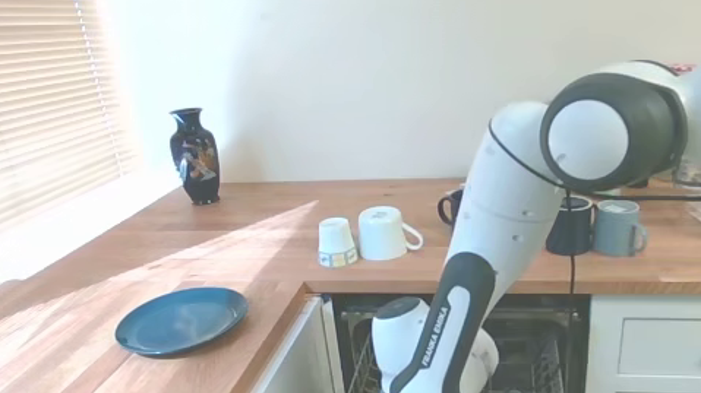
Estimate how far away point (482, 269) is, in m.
0.638
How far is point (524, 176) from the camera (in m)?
0.614
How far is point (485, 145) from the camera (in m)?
0.649
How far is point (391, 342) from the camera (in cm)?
80.1
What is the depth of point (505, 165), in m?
0.619
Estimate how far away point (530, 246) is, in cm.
65.2
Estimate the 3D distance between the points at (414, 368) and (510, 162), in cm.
27.1
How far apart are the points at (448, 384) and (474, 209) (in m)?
0.209
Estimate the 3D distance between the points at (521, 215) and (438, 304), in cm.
13.9
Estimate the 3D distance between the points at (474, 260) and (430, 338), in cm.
11.0
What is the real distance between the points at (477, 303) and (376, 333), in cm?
21.3
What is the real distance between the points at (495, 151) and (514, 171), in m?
0.032
